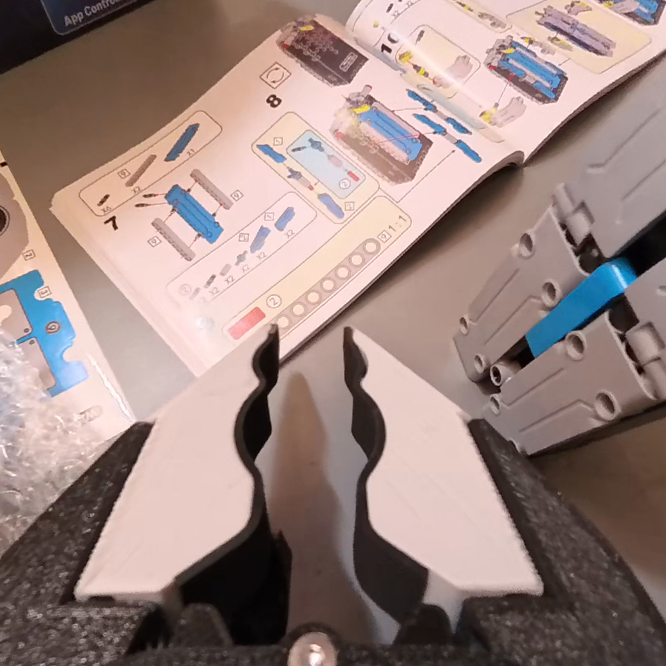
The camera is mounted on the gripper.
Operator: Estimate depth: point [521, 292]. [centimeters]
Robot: 13.2 cm
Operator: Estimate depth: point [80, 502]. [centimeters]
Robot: 7.2 cm
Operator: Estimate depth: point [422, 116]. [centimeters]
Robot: 20.7 cm
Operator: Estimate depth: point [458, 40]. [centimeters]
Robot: 24.2 cm
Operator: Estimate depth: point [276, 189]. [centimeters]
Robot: 20.2 cm
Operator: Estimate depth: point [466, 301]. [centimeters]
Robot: 19.0 cm
